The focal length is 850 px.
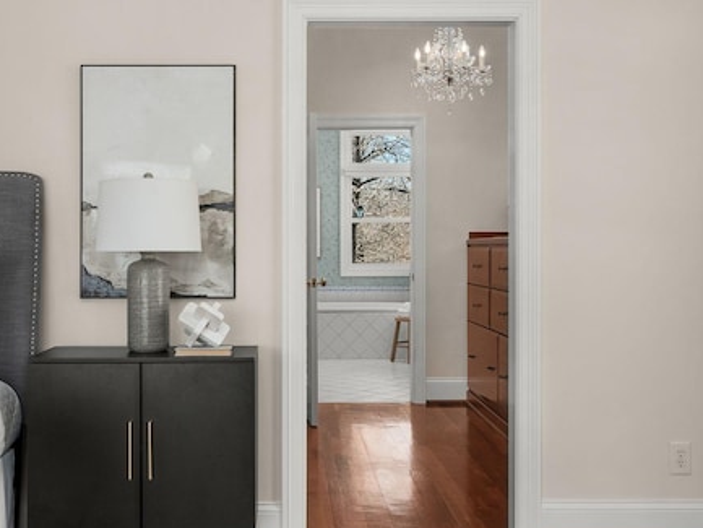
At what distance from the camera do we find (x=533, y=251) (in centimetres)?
326

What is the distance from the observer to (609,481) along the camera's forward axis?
3.30 m

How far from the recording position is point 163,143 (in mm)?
3220

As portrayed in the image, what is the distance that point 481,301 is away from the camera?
5964mm

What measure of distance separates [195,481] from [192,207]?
0.94 meters

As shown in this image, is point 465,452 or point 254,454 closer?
point 254,454

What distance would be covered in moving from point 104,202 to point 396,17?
1304 millimetres

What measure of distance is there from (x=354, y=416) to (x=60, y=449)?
11.2ft

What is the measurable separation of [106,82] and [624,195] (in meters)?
2.02

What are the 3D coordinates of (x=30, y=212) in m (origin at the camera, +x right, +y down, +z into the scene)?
(-1.19, -0.19, 3.12)

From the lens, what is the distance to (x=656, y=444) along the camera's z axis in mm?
3305

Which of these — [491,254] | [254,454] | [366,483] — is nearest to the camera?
[254,454]

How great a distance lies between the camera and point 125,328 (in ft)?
10.6

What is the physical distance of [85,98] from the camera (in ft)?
10.4

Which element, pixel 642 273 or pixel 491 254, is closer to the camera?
pixel 642 273

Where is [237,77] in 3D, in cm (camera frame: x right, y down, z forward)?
(-43, -71, 324)

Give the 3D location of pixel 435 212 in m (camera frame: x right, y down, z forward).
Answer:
(0.65, -0.40, 6.54)

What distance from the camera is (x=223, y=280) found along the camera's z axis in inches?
127

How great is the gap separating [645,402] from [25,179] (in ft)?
8.18

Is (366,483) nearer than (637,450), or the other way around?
(637,450)

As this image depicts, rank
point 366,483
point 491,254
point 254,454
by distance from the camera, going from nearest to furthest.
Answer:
1. point 254,454
2. point 366,483
3. point 491,254

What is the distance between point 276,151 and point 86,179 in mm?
726

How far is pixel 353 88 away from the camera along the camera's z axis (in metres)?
6.51
